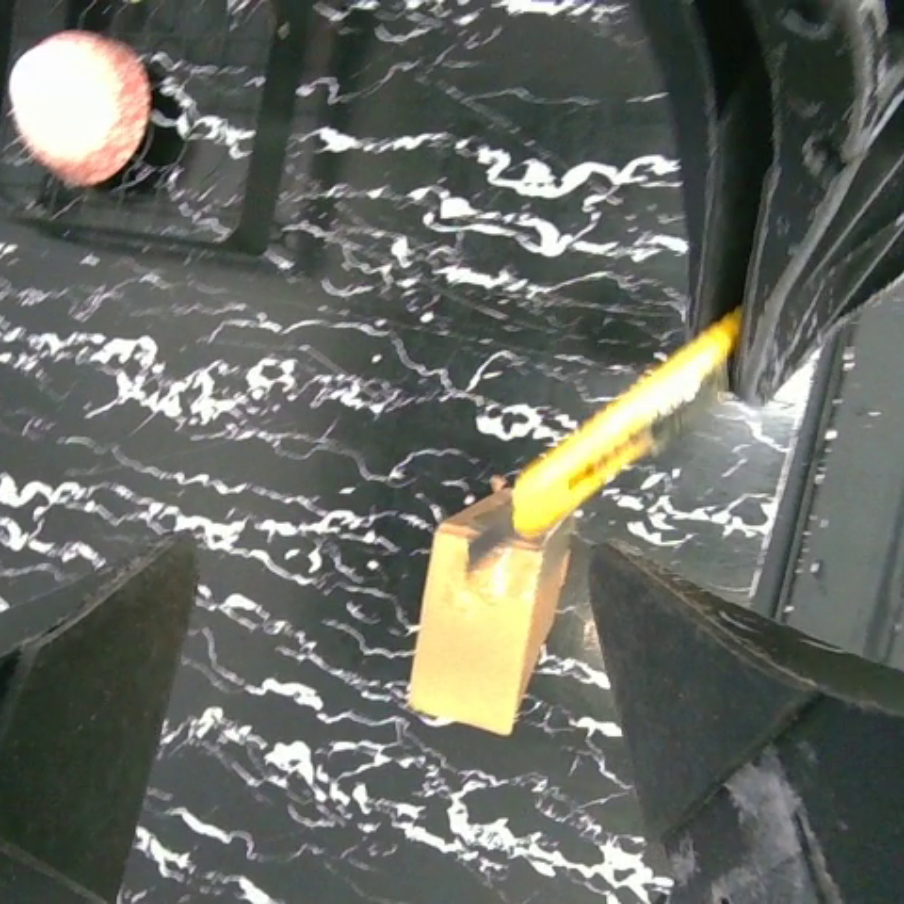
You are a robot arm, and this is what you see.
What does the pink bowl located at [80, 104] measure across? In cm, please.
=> Maybe 11 cm.
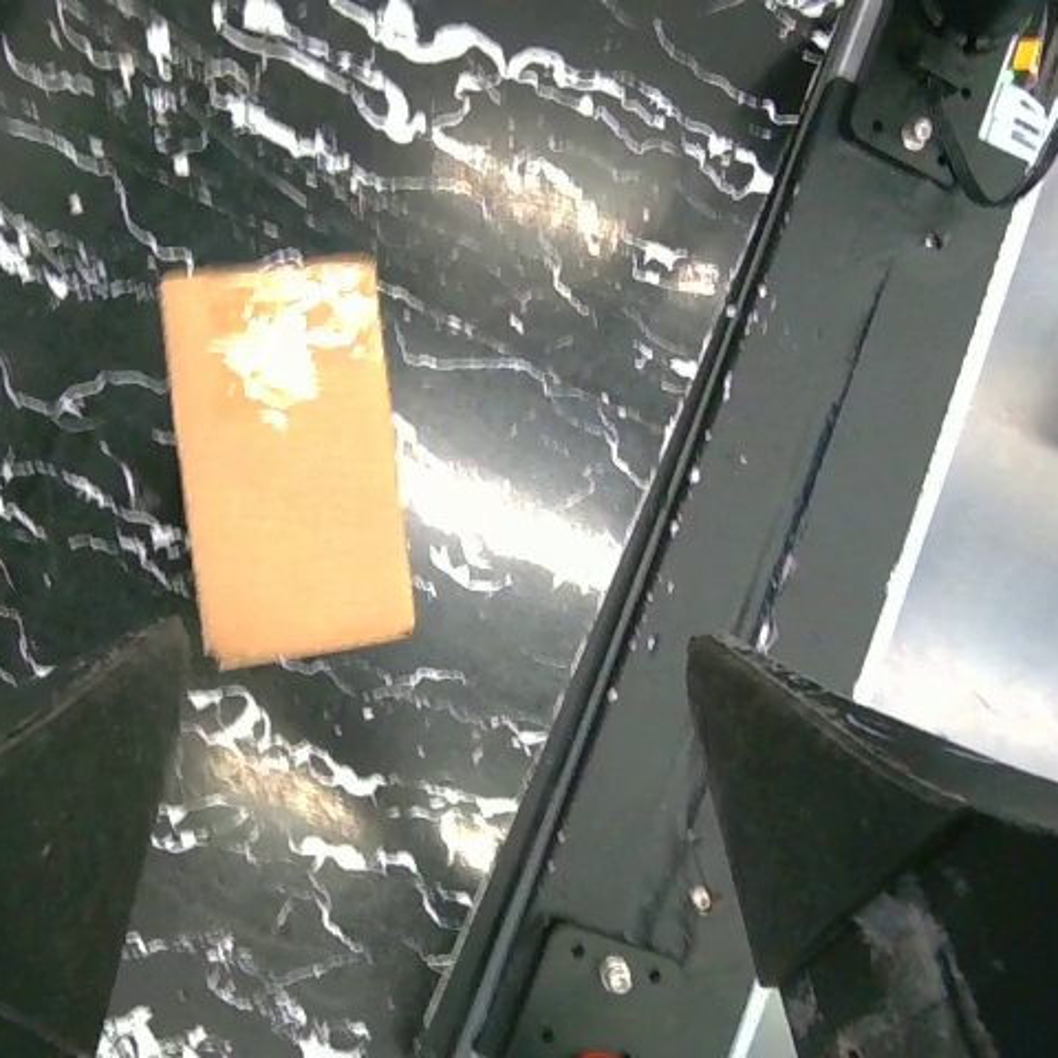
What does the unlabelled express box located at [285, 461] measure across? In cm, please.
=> Maybe 5 cm.
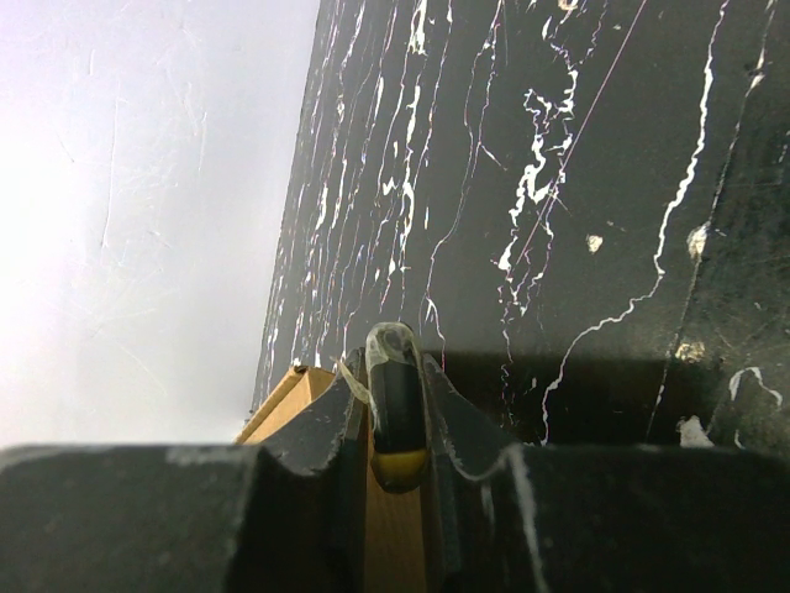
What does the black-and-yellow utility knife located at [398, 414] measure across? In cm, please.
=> Maybe 1 cm.
